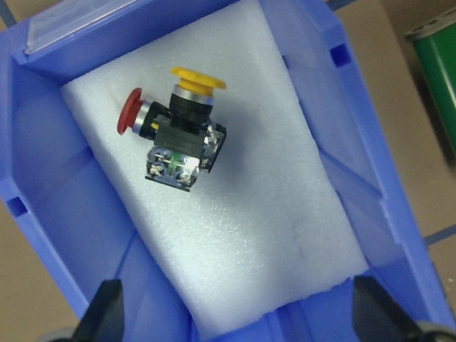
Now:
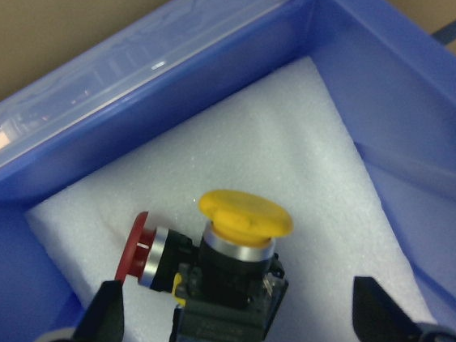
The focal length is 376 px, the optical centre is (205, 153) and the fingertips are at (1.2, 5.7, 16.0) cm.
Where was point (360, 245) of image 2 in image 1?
[282, 130]
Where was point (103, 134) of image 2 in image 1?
[114, 30]
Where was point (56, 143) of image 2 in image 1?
[87, 30]
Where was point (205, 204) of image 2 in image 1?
[172, 70]
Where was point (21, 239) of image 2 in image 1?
[58, 104]
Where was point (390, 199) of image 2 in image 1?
[305, 98]
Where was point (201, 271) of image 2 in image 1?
[170, 119]
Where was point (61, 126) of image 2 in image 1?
[90, 20]
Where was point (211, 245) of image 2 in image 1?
[175, 94]
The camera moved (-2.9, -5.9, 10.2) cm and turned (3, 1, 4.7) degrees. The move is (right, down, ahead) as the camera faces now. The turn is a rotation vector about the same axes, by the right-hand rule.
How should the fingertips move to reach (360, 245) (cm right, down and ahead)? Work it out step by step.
Match in image 1: (282, 130)
Lens distortion: small
Without the rotation = (282, 130) rotated by (-3, -1, -4.7) degrees = (274, 144)
Disparity in y = 144 - 245 = -101 px
Pixels from centre = 144 - 153 = -9 px
Depth = (focal length × move down - pixels from centre × move ahead) / disparity = (376 × (-5.9) - (-9) × 10.2) / (-101) = (-2218.4 - (-91.8)) / (-101) = -2126.6 / (-101) = 21.1 cm
Right of the camera = (x - centre x) × depth / focal length = (360 - 205) × 21.1 / 376 = 8.7 cm
Down from the camera = (y - centre y) × depth / focal length = (245 - 153) × 21.1 / 376 = 5.2 cm
Offset = (right, down, depth) - fingertips = (8.7, 5.2, 21.1) - (1.2, 5.7, 16.0) = (7.5, -0.5, 5.1) cm
Would the fingertips close on that exact spot? no
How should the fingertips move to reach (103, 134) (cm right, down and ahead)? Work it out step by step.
Match in image 1: (114, 30)
Lens distortion: small
Without the rotation = (114, 30) rotated by (-3, -1, -4.7) degrees = (100, 59)
Disparity in y = 59 - 134 = -75 px
Pixels from centre = 59 - 153 = -94 px
Depth = (focal length × move down - pixels from centre × move ahead) / disparity = (376 × (-5.9) - (-94) × 10.2) / (-75) = (-2218.4 - (-958.8)) / (-75) = -1259.6 / (-75) = 16.8 cm
Right of the camera = (x - centre x) × depth / focal length = (103 - 205) × 16.8 / 376 = -4.6 cm
Down from the camera = (y - centre y) × depth / focal length = (134 - 153) × 16.8 / 376 = -0.8 cm
Offset = (right, down, depth) - fingertips = (-4.6, -0.8, 16.8) - (1.2, 5.7, 16.0) = (-5.8, -6.5, 0.8) cm
Would the fingertips close on that exact spot? no
